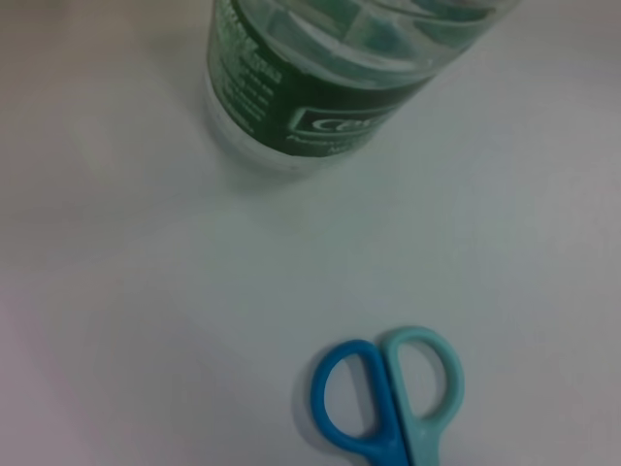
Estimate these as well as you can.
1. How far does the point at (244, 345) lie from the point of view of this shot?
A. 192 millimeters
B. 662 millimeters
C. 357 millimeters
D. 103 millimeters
A
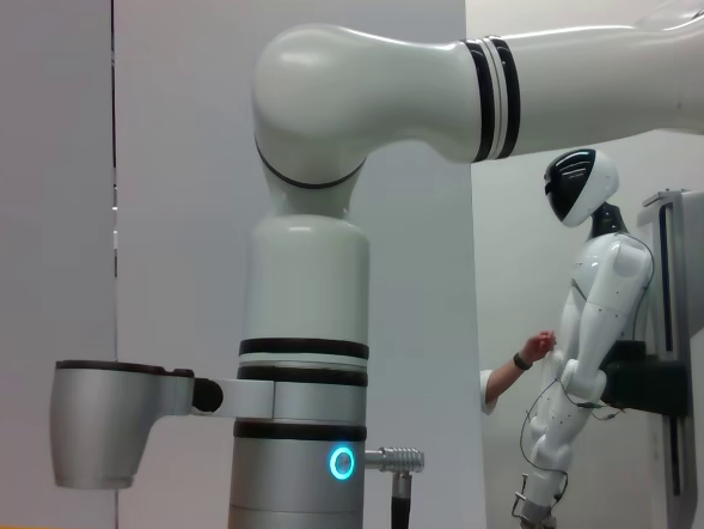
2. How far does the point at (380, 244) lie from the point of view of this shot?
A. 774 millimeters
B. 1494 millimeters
A
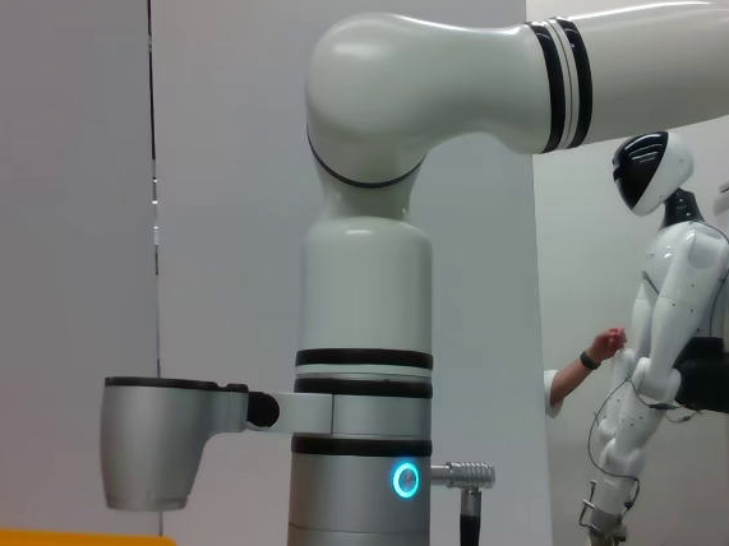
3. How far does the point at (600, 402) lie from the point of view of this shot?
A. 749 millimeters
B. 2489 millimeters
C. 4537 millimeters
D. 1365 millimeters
B
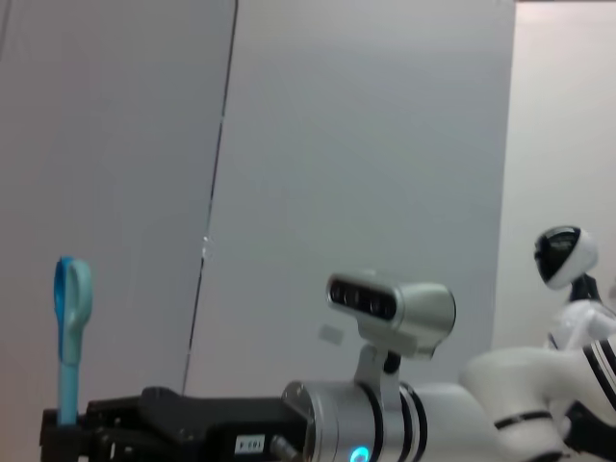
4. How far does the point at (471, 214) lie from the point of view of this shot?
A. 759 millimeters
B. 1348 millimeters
A
